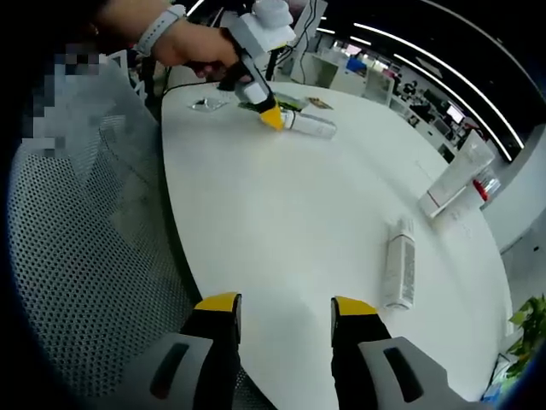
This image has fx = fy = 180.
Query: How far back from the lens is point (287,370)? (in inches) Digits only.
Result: 3.9
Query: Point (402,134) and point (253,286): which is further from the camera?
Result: point (402,134)
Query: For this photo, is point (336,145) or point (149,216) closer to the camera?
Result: point (149,216)
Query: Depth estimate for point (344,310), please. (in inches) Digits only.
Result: 3.5
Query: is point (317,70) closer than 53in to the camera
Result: no
